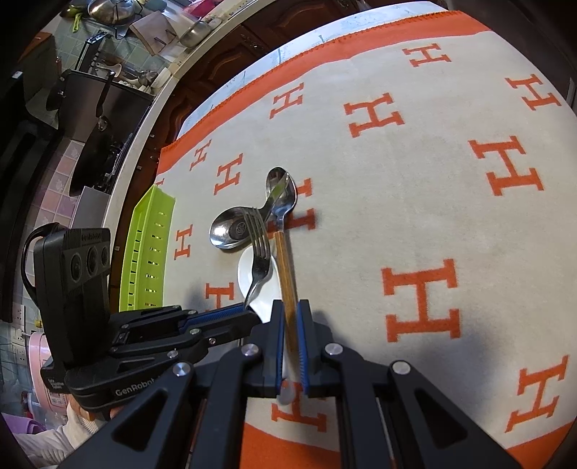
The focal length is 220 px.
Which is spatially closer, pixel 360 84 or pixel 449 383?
pixel 449 383

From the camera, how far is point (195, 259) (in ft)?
0.799

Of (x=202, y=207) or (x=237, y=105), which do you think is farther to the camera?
(x=237, y=105)

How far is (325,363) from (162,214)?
331 mm

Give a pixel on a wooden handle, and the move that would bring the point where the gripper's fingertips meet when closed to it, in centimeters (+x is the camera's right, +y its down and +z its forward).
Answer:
(286,268), offset (-0.3, -2.1, 2.7)

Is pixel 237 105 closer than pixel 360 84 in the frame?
No

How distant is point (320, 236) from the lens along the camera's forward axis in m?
0.153

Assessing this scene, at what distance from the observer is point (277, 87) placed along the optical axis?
0.242 meters

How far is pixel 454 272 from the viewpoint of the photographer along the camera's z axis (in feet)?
0.316

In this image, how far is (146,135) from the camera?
49.2cm

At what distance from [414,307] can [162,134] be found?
774 millimetres

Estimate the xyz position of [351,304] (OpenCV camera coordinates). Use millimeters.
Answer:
(38, 35, 129)

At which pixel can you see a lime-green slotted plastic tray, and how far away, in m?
[148,249], 0.275 m

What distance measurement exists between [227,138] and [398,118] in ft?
0.753

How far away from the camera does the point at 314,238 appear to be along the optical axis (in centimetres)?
15.6

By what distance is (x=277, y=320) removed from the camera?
0.098m

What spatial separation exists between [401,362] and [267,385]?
0.162 ft

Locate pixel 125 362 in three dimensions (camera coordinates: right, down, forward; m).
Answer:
(-0.090, 0.063, 0.084)

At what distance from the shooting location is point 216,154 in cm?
28.1
